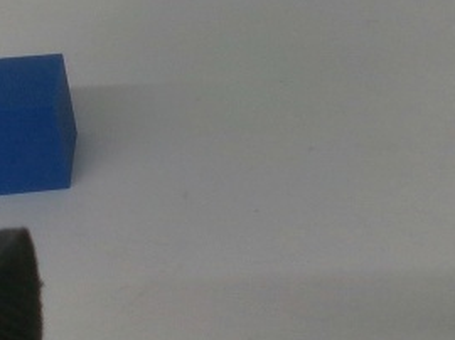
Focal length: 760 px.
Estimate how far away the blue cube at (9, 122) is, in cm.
39.4
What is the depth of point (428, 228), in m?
0.351
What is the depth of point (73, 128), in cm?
41.7
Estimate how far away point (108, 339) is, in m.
0.305
